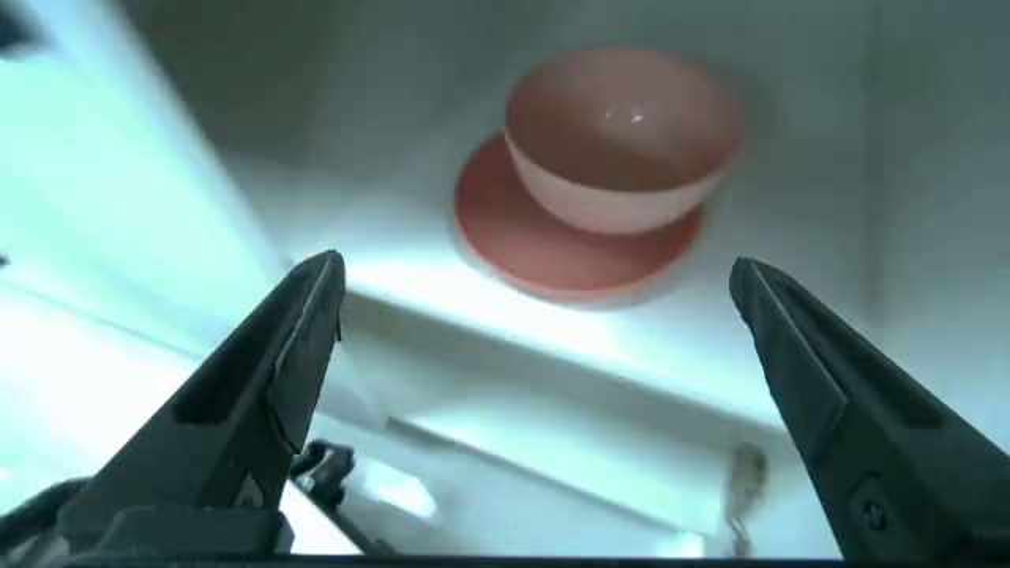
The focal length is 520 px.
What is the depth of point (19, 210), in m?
0.359
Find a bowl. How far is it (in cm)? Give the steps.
Position in the image: (622, 119)
Endpoints: (507, 140), (739, 140)
Apparent span = 739 - 507 = 232 px
True span ≈ 14.2 cm
Distance from the camera = focal length * true span / apparent span = 520 * 14.2 / 232 = 31.8 cm
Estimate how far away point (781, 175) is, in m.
0.375
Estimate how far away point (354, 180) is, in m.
0.408
